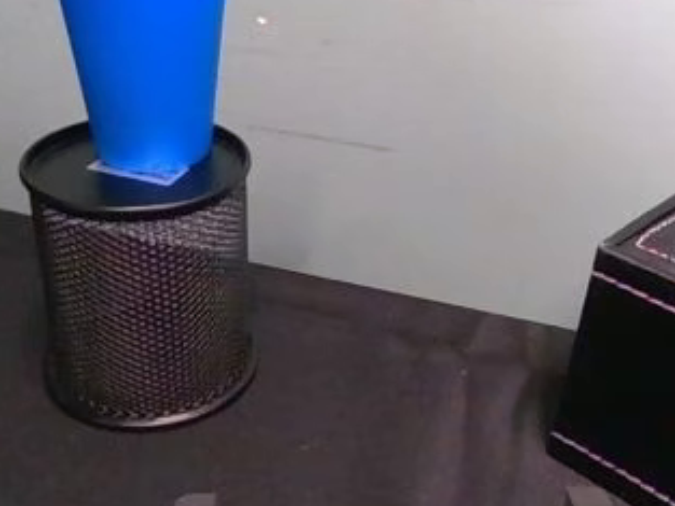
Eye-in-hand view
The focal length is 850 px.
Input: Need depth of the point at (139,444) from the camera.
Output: 32.3 centimeters
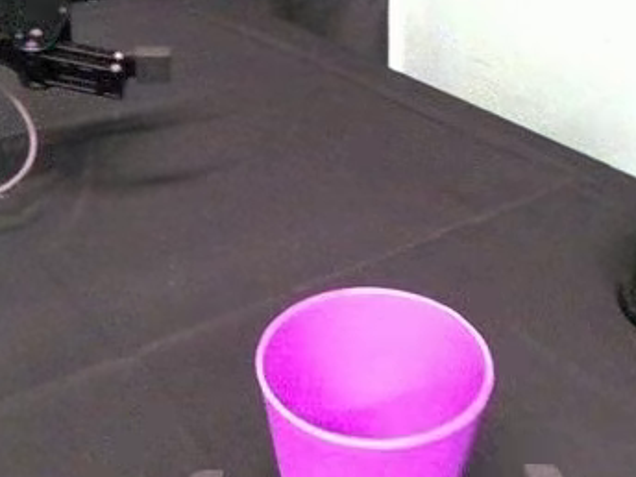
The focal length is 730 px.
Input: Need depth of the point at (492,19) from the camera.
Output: 91.5 centimeters
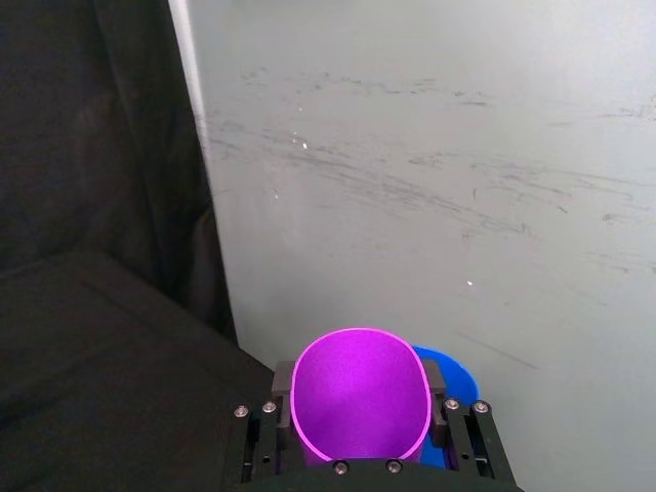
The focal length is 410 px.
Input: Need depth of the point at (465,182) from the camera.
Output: 51.1 centimeters
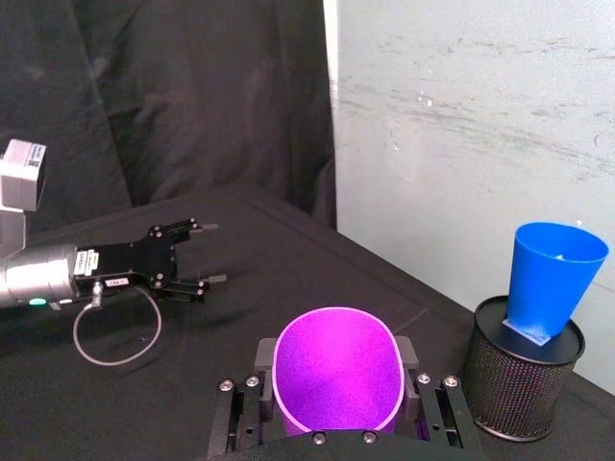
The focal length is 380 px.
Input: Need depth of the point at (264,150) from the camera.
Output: 91.5 centimeters
